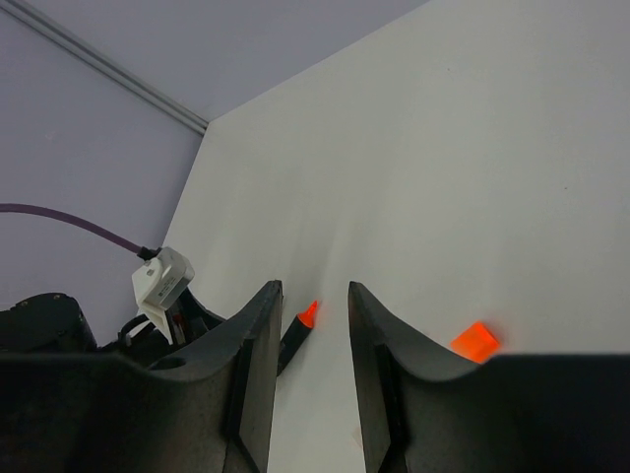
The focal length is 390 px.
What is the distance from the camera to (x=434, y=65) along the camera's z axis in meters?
0.471

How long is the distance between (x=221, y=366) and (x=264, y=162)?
63.6cm

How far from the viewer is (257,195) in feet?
2.140

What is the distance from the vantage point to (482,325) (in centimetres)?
30.5

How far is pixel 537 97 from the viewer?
35.7cm

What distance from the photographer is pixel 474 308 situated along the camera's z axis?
0.323 m

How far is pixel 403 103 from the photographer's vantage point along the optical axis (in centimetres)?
48.5

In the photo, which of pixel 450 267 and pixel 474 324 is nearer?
pixel 474 324

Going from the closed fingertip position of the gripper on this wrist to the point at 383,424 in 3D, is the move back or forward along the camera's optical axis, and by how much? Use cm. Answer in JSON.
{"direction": "back", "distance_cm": 7.8}

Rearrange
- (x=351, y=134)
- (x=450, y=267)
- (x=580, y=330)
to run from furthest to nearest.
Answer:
1. (x=351, y=134)
2. (x=450, y=267)
3. (x=580, y=330)

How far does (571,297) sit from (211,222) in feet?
1.988

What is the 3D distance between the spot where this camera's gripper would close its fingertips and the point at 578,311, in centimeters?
22.5

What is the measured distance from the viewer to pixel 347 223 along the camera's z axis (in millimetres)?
472

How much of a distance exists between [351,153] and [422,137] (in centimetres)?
10.8

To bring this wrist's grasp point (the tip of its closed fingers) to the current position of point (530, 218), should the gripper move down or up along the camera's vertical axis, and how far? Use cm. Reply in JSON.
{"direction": "up", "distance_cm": 3.8}

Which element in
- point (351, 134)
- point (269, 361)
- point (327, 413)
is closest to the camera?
point (269, 361)

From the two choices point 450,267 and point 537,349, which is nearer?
point 537,349

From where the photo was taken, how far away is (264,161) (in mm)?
682

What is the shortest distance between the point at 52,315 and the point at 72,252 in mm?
570

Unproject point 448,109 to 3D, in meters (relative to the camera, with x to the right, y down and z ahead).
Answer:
(0.144, -0.146, 0.428)

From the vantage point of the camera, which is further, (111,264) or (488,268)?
(111,264)

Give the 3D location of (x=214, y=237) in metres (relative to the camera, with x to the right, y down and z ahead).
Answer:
(-0.191, -0.005, 0.703)

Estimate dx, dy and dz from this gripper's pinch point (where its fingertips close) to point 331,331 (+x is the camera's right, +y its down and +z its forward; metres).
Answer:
(0.015, 0.080, 0.275)

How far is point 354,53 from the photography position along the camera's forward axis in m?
0.608

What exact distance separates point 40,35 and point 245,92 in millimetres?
410

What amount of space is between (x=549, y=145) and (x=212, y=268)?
0.523 metres

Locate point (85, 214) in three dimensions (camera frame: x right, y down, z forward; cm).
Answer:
(-48.6, -5.5, 79.4)
